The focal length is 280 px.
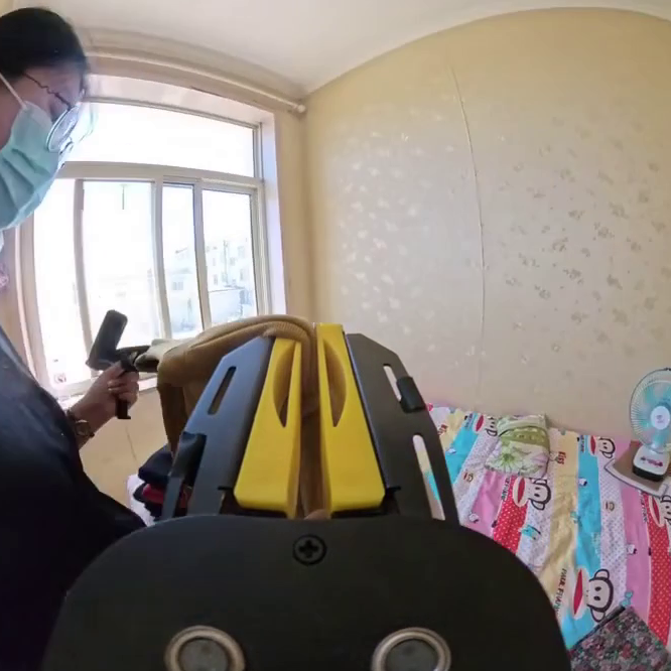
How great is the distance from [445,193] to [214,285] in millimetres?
1622

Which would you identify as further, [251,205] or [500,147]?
[251,205]

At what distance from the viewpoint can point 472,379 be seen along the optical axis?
1516 mm

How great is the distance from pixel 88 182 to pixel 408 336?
88.61 inches

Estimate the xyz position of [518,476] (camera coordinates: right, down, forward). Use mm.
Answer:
(769, 578, 966)

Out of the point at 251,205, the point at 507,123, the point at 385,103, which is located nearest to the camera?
the point at 507,123

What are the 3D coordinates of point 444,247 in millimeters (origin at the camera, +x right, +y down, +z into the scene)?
(619, -487, 1489)

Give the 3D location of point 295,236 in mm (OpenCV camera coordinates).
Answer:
(-298, -760, 2080)

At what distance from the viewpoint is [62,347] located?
1.175m

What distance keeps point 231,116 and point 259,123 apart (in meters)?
0.257

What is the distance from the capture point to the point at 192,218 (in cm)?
171.1

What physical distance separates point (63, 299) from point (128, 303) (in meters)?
0.415

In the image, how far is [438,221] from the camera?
147.6 centimetres

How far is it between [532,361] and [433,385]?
0.609 m

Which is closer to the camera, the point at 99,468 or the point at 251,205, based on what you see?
the point at 99,468

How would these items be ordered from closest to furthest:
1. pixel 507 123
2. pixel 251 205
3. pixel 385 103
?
pixel 507 123 → pixel 385 103 → pixel 251 205

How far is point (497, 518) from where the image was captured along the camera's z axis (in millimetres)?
791

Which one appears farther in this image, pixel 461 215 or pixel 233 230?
pixel 233 230

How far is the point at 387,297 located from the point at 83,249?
6.350 feet

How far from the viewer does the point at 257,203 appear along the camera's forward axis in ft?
6.665

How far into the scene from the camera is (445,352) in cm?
160.2

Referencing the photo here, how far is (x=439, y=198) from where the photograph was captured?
144.0cm

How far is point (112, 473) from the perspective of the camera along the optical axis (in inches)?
49.34
